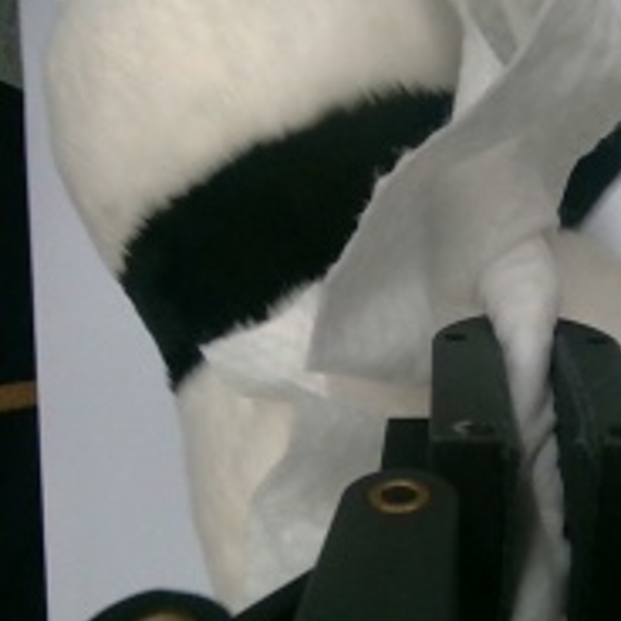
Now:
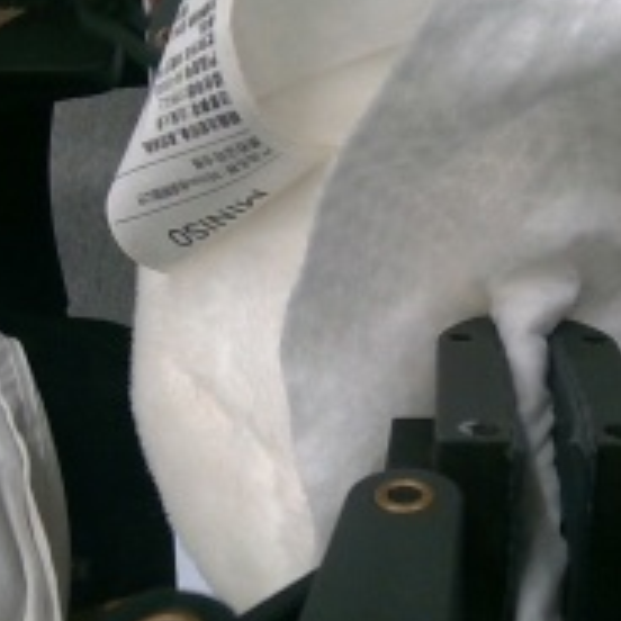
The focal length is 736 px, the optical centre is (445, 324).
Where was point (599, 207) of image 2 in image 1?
out of view
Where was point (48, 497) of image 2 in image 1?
out of view
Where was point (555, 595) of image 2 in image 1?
moved
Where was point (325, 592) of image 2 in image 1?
on the gripper
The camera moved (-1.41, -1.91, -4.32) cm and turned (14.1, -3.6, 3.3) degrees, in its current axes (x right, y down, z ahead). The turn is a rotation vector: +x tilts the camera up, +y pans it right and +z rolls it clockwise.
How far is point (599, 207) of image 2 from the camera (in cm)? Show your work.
Same point in image 1: out of view, so can't triangulate
Depth by eye ≈ 10.2 cm
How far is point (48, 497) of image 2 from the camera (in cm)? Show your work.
Same point in image 1: out of view, so can't triangulate
Depth by eye ≈ 36.6 cm
